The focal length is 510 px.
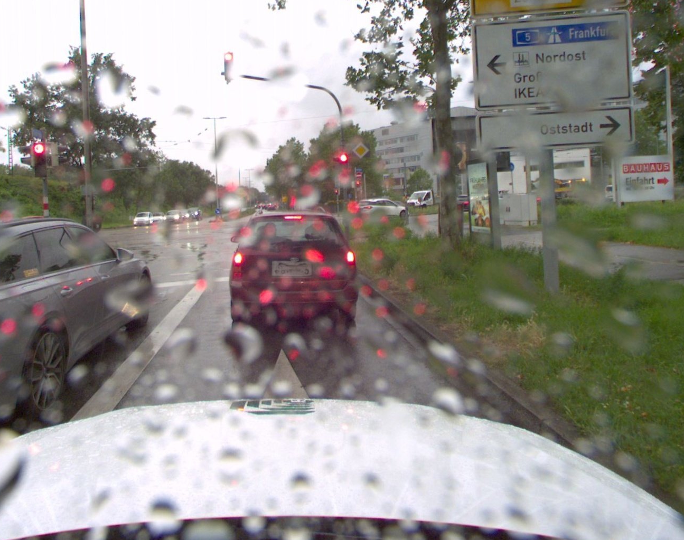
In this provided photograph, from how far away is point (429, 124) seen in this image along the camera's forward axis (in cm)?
718

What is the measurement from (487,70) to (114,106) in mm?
66838

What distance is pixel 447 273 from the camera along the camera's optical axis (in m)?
8.91

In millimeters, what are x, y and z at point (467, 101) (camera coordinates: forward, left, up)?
(7077, -1667, 2286)

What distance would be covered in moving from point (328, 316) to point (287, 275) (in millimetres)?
692

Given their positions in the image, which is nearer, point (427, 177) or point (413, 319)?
point (413, 319)

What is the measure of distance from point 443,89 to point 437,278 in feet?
9.75

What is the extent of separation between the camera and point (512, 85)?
693 cm

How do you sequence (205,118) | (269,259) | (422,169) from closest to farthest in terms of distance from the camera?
(269,259), (422,169), (205,118)

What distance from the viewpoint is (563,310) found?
6.61 metres

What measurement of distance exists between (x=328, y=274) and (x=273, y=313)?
0.82 metres

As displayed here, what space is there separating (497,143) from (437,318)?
2432 mm

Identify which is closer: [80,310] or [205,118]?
[80,310]

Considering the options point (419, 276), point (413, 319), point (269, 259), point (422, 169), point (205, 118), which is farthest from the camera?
point (205, 118)

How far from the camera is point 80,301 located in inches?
271

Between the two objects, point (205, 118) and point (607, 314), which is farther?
point (205, 118)

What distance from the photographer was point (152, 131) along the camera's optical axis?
61.6m

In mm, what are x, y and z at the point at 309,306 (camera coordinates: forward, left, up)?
(6195, 420, -421)

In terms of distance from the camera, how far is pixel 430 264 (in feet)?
34.4

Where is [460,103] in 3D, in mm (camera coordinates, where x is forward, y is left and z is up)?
(7101, -1589, 2261)

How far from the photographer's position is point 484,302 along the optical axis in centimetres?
691

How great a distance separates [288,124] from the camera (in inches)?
644

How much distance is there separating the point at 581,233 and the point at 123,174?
5138 centimetres
